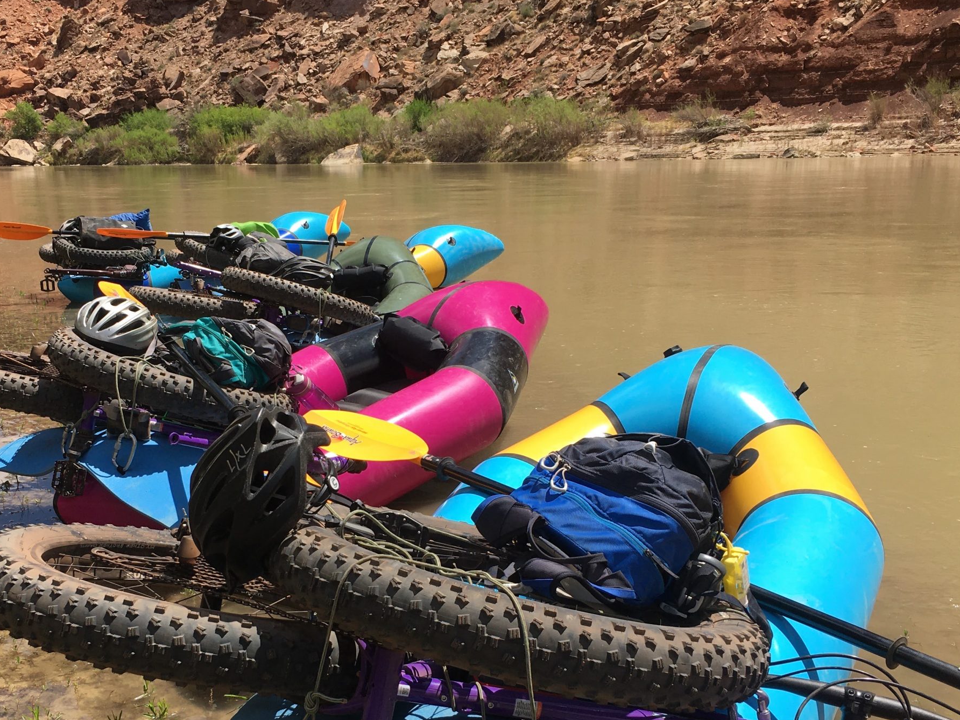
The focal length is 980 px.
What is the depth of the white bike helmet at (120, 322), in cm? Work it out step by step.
Opposite edges: (74, 325), (157, 325)
Real size ≈ 34.9 cm
Size in the image = 157 - 74 = 83 px
Distance from the camera = focal length × real size / size in the image = 980 × 34.9 / 83 = 412.1 cm
